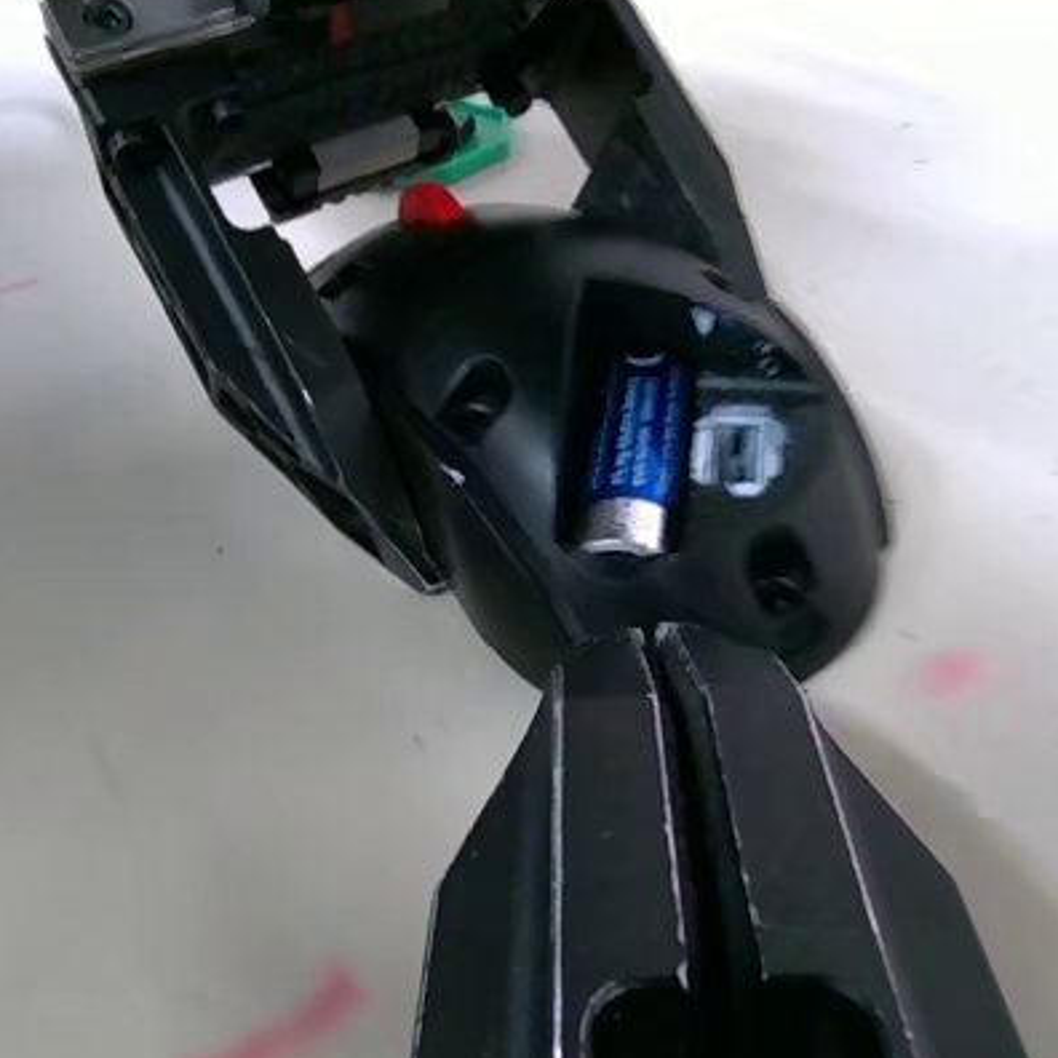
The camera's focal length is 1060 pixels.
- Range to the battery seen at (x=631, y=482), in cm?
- about 12.6cm
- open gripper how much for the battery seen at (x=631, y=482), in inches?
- about 0.4in
